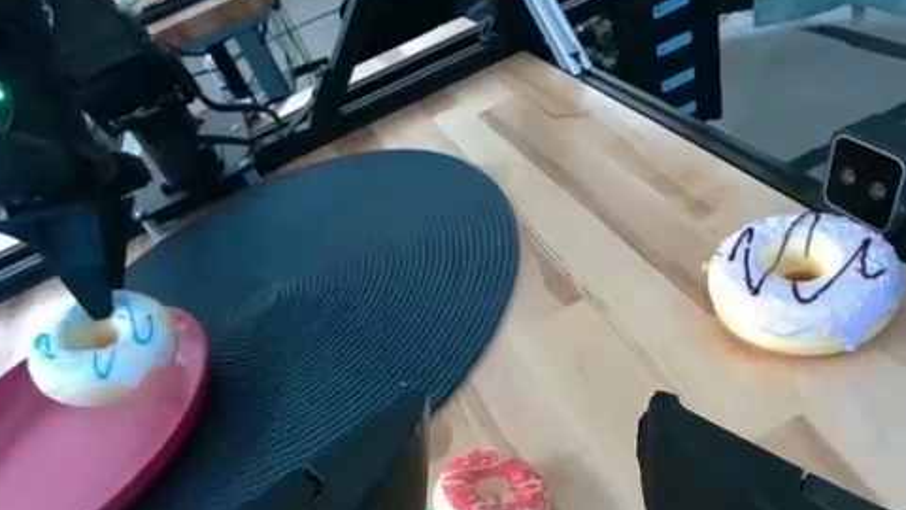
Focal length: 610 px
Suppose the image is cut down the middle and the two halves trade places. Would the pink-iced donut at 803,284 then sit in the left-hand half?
Yes

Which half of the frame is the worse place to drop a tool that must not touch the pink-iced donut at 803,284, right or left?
Right

